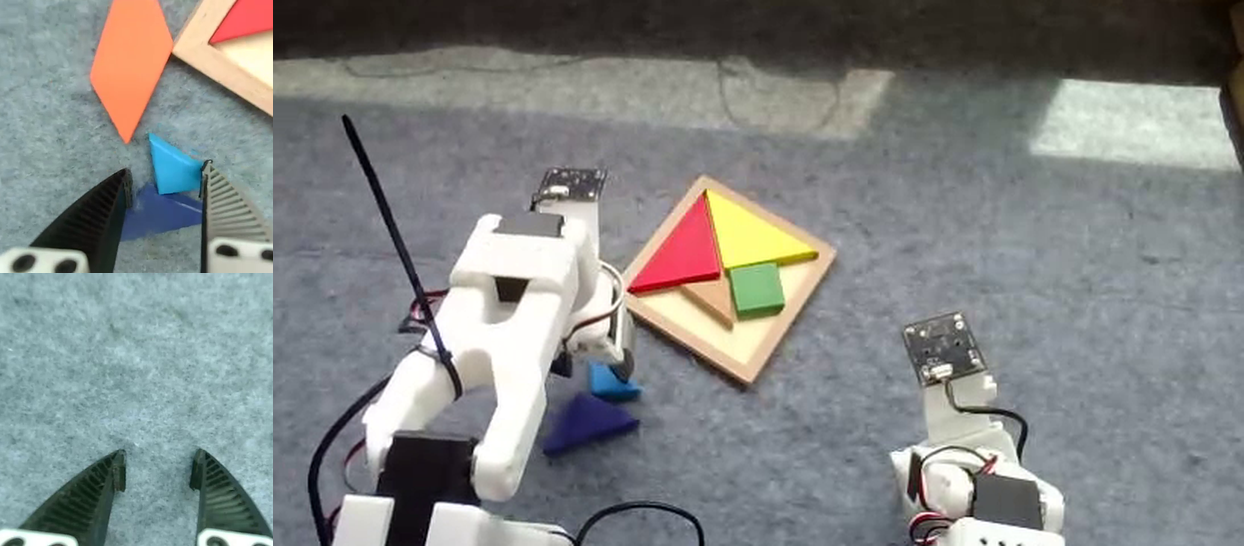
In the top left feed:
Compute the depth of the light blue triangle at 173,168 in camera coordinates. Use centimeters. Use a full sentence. Seen from the camera, the light blue triangle at 173,168 lies at a depth of 12.4 centimeters.
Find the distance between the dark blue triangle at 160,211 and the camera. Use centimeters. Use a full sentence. By my estimate, the dark blue triangle at 160,211 is 13.8 centimeters from the camera.
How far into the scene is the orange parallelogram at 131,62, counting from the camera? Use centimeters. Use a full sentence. From the lens, the orange parallelogram at 131,62 is about 9.8 centimeters away.
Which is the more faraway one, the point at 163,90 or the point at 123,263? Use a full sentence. As for the point at 163,90 and the point at 123,263, the farther away is the point at 123,263.
